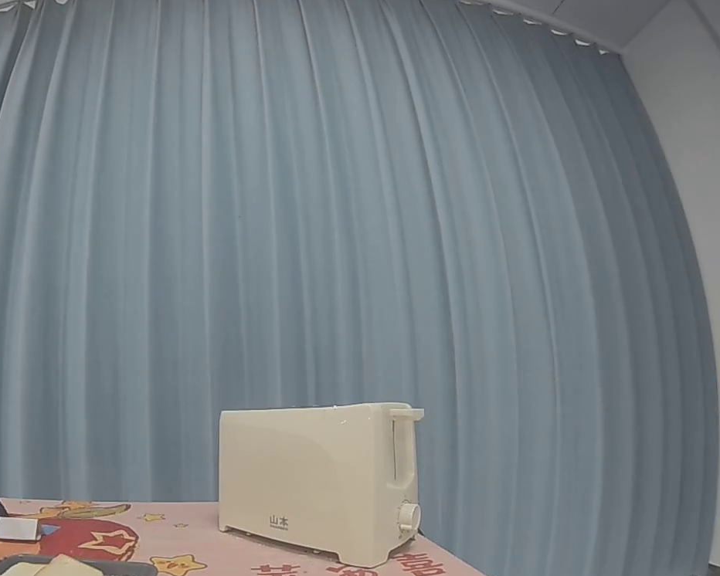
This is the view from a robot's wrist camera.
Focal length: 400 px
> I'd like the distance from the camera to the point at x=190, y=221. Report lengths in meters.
Approximately 1.239m.
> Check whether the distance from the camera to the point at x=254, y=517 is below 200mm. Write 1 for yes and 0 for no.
0
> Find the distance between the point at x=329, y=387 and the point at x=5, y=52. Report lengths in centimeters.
They're about 194.2cm apart.
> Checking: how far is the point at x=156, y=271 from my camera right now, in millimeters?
Around 1149mm.
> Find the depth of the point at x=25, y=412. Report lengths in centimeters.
Somewhere near 87.9cm.
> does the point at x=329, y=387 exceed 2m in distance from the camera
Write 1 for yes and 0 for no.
0
